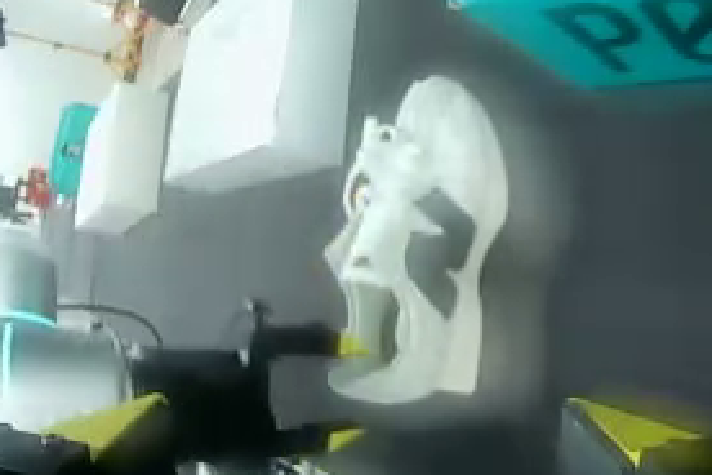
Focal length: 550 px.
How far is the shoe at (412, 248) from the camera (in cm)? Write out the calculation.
Actual span ≈ 28.3 cm
Edge pixels: (387, 401), (442, 78)
Span in the image = √((442 − 387)² + (401 − 78)²) = 328 px
Distance from the camera = focal length × actual span ÷ span in the image = 550 × 28.3 ÷ 328 = 47.5 cm
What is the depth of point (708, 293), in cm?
31.0
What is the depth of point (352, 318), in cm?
45.7
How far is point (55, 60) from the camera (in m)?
3.967
